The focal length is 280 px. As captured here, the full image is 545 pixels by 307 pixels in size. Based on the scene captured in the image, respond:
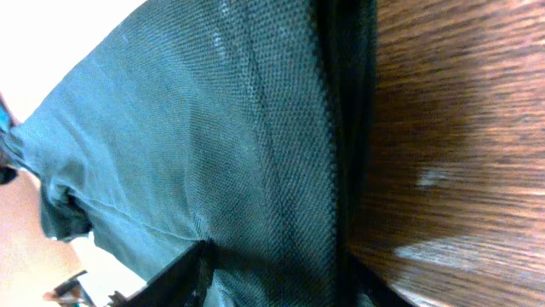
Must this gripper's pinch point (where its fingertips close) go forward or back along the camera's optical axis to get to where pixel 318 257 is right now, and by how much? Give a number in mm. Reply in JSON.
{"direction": "back", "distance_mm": 22}

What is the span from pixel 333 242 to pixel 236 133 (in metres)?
0.04

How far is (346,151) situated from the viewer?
0.07 meters

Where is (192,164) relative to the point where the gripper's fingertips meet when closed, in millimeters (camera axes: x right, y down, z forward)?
(-29, -31, 8)

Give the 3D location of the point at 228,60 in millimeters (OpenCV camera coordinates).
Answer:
(-10, -23, 70)

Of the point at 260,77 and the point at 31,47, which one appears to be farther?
the point at 31,47

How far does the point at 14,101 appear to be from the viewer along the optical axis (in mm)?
375

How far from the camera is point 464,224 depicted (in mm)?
63

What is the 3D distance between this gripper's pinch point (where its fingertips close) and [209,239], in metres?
0.02

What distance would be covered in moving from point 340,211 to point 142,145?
0.12 m

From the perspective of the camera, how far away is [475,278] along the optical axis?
6.7cm

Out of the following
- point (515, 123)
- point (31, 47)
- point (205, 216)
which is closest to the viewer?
point (515, 123)

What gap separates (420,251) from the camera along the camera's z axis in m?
0.07

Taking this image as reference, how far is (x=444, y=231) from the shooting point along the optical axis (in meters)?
0.07

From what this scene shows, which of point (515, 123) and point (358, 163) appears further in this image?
point (358, 163)

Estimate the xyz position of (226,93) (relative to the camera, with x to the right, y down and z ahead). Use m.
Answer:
(-0.012, -0.016, 0.076)

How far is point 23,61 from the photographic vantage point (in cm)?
24.9

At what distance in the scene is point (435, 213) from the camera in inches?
2.61

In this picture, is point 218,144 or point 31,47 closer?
point 218,144

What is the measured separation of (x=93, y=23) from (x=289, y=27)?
0.388ft

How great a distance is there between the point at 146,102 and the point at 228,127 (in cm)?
6.0

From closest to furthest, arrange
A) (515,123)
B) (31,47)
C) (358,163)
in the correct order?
(515,123) → (358,163) → (31,47)

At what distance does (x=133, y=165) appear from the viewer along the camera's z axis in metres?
0.17

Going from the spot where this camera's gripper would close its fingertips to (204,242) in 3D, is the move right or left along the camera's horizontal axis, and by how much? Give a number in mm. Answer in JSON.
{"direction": "left", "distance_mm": 21}

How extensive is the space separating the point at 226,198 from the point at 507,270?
0.243 feet

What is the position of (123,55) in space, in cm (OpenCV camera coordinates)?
(-6.2, -4.1, 11.5)
